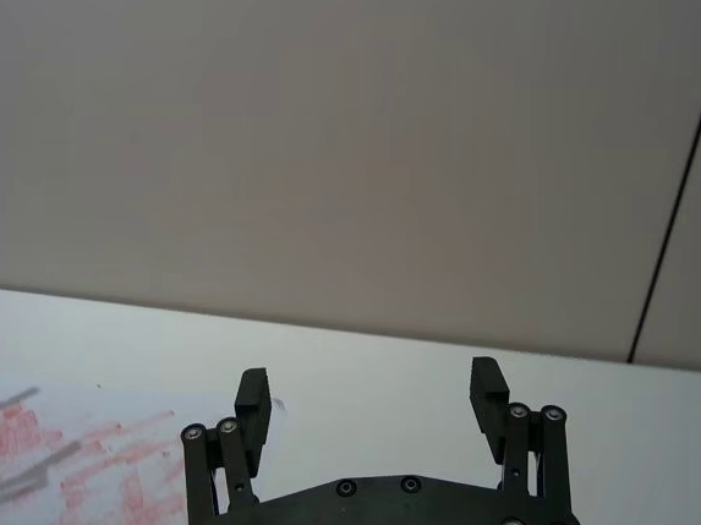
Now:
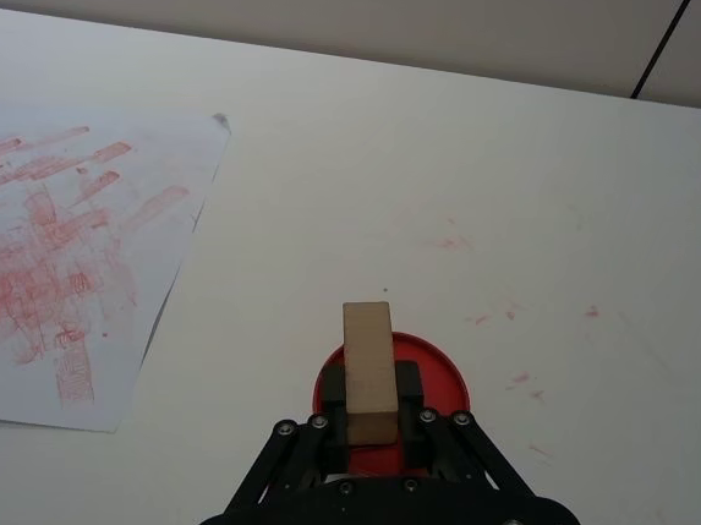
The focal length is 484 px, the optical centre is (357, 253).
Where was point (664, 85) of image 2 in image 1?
[653, 349]
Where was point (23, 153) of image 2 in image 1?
[122, 437]
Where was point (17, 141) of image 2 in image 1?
[118, 426]
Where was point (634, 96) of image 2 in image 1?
[629, 360]
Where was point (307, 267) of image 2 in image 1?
out of view
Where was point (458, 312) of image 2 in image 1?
out of view
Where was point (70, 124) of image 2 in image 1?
[159, 408]
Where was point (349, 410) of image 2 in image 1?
out of view
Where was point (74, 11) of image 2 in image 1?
[168, 304]
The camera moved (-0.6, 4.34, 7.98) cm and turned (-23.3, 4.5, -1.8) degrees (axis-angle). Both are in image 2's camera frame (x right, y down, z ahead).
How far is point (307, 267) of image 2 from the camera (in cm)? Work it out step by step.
In image 1: out of view, so can't triangulate
Estimated depth ≈ 25.3 cm
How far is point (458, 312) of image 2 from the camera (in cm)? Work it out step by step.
In image 1: out of view, so can't triangulate
Estimated depth ≈ 24.2 cm
